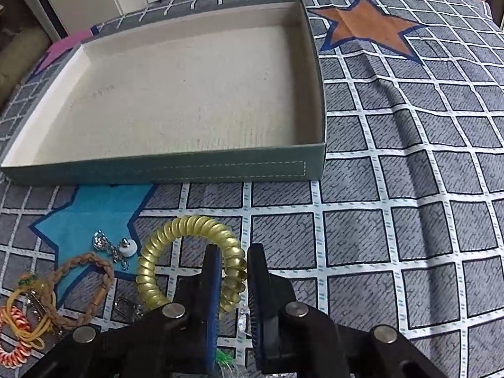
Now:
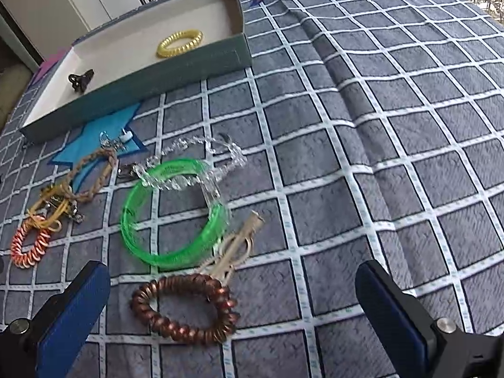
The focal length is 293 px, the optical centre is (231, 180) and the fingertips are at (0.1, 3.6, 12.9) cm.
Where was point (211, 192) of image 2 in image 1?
out of view
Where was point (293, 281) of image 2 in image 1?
out of view
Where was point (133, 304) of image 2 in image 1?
out of view
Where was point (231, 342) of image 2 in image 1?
out of view
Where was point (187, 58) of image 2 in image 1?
[230, 157]
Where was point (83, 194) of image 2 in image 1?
[70, 313]
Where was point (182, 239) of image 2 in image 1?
out of view
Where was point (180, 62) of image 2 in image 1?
[220, 160]
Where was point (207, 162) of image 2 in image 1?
[237, 348]
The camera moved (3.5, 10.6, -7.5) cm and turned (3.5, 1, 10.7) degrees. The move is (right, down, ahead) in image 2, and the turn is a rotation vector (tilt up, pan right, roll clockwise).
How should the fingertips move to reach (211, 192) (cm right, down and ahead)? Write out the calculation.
Same point in image 1: out of view, so can't triangulate
Estimated depth: about 17.6 cm
Right of the camera = (x - centre x) * depth / focal length = (211 - 231) * 17.6 / 293 = -1.2 cm
Down from the camera = (y - centre y) * depth / focal length = (192 - 180) * 17.6 / 293 = 0.7 cm
From the fingertips = (right, down, depth) - fingertips = (-1.2, 0.7, 17.6) - (0.1, 3.6, 12.9) = (-1.3, -2.9, 4.7) cm
If I closed now, would that point be between the fingertips? no
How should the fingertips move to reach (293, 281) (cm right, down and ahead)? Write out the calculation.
Same point in image 1: out of view, so can't triangulate
Estimated depth: about 14.4 cm
Right of the camera: about 3.3 cm
Down from the camera: about 5.3 cm
From the fingertips = (right, down, depth) - fingertips = (3.3, 5.3, 14.4) - (0.1, 3.6, 12.9) = (3.2, 1.7, 1.5) cm
If I closed now, would that point be between the fingertips? no
